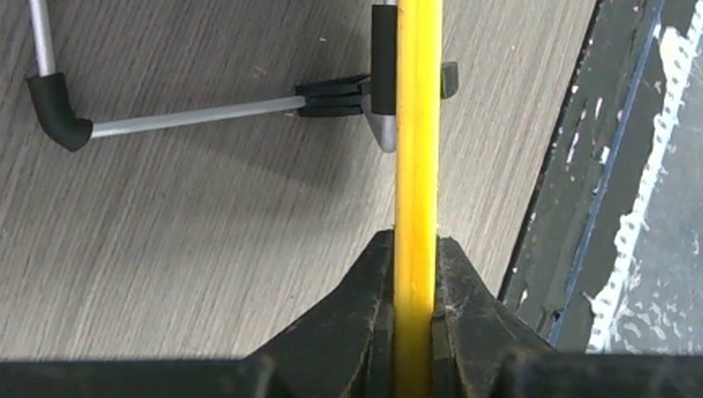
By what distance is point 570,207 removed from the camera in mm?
430

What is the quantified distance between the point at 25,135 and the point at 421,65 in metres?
0.18

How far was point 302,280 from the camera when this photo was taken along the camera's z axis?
1.027 ft

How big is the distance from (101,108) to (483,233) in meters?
0.21

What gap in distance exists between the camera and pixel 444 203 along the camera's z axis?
36.0cm

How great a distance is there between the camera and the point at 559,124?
40.9 centimetres

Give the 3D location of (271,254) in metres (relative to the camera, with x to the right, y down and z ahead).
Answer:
(-0.032, 0.023, 0.301)

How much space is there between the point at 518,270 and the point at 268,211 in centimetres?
18.0

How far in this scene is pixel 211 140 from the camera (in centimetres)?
27.3

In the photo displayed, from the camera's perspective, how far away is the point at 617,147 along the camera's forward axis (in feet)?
1.47

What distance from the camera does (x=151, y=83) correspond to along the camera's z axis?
0.834 feet

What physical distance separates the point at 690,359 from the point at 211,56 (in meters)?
0.25

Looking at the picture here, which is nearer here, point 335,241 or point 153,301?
point 153,301

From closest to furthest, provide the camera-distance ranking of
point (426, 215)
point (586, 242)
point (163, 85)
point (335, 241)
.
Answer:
point (426, 215) → point (163, 85) → point (335, 241) → point (586, 242)

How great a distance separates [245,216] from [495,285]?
0.17 metres

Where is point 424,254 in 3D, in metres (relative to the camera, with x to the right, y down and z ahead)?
(0.011, 0.008, 0.103)

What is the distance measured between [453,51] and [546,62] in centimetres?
7.6

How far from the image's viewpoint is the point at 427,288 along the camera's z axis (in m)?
0.10

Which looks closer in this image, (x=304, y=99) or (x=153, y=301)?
(x=153, y=301)

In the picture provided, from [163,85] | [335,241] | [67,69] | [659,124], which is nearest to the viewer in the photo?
[67,69]

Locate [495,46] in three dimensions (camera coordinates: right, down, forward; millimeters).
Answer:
(77, -80, 361)

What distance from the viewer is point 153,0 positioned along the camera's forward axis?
0.815 feet

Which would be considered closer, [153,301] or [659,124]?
[153,301]
